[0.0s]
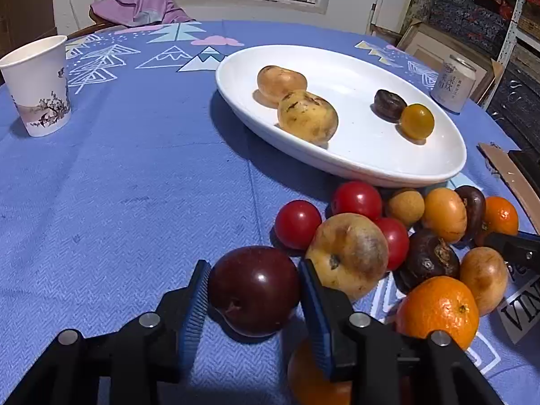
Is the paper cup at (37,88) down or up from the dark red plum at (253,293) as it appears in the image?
up
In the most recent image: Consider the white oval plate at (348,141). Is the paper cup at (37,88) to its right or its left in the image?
left
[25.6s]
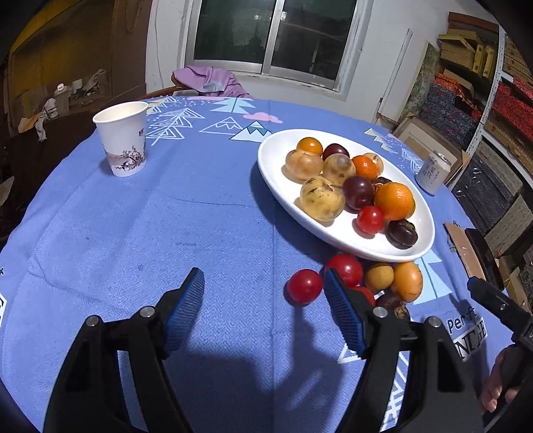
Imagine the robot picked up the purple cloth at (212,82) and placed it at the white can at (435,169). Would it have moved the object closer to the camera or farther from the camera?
closer
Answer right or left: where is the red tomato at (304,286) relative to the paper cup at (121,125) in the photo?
right
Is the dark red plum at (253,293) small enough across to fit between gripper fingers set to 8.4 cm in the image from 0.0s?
Yes
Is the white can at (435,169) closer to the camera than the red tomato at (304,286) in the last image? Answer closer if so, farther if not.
farther
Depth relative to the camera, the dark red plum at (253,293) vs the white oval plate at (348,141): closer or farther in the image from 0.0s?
closer
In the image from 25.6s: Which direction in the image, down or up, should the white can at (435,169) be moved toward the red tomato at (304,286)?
down
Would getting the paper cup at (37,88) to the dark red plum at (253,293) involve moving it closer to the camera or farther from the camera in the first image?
closer
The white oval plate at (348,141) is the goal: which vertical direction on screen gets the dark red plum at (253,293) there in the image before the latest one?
up
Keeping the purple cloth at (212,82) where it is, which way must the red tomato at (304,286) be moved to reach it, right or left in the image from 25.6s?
left
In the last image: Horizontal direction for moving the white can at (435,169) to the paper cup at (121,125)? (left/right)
left
